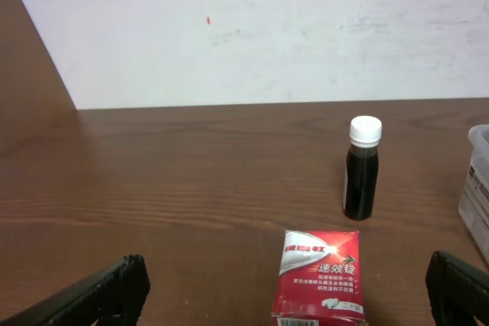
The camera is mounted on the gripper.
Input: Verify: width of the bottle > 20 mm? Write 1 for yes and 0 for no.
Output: 1
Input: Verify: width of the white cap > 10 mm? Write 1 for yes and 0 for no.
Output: 1
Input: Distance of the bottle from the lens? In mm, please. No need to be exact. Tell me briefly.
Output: The bottle appears at a camera distance of 288 mm.
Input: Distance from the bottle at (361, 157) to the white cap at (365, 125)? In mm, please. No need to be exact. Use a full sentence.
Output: The segment joining the white cap at (365, 125) and the bottle at (361, 157) has a length of 33 mm.
